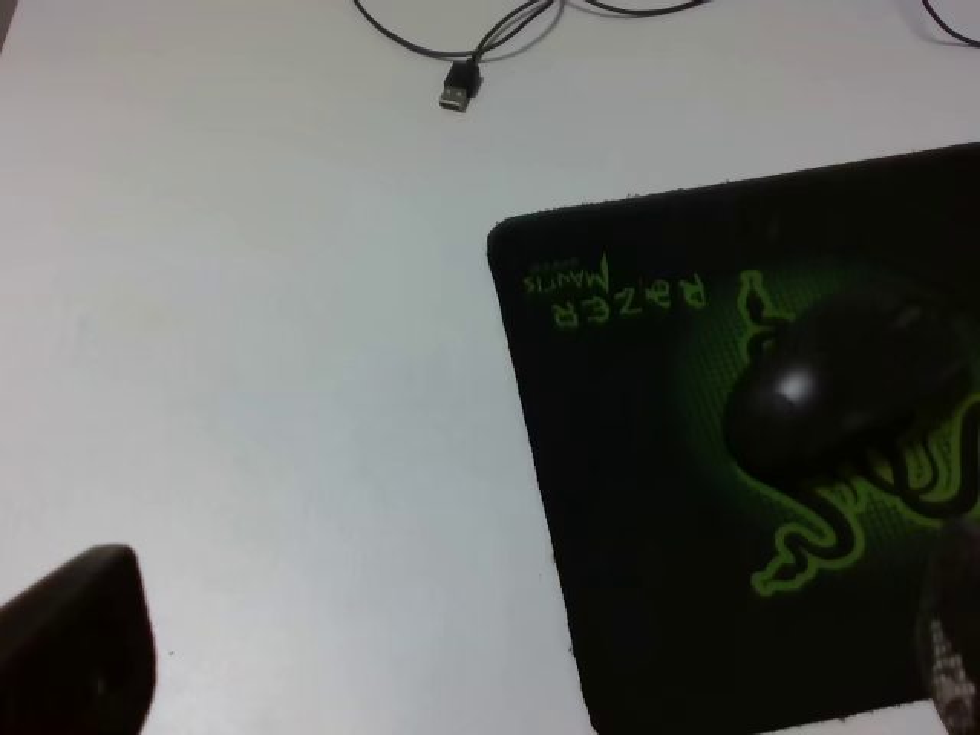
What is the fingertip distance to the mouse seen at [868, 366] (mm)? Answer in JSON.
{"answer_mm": 278}
